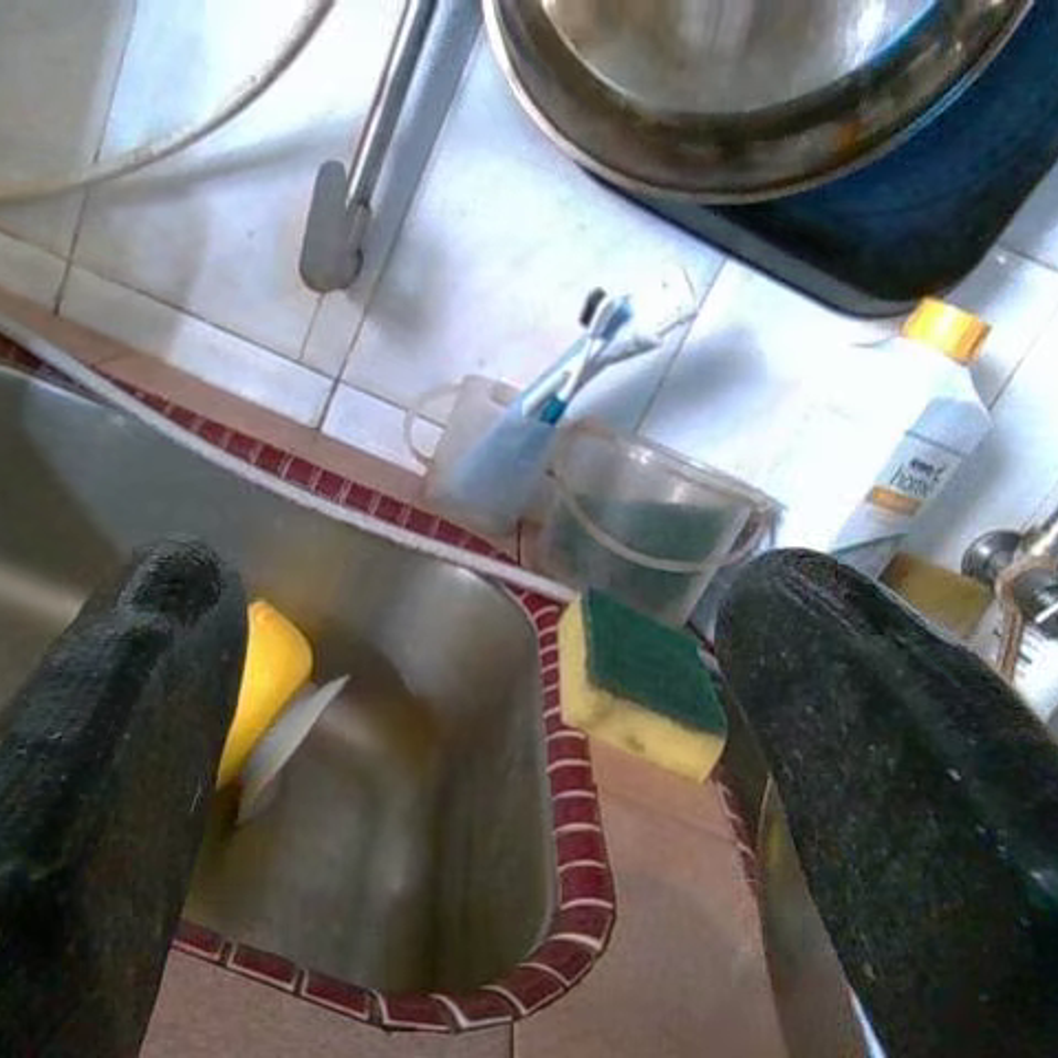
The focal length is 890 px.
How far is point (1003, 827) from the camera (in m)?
0.06
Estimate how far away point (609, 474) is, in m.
0.48
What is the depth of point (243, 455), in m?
0.52
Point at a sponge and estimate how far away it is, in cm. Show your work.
Location: (638, 688)
Edge pixels: (558, 645), (726, 728)
Span in pixels = sqrt((726 - 558)**2 + (728 - 645)**2) = 187 px
True span ~ 8.4 cm
Depth = focal length * true span / span in pixels = 890 * 8.4 / 187 = 40.0 cm
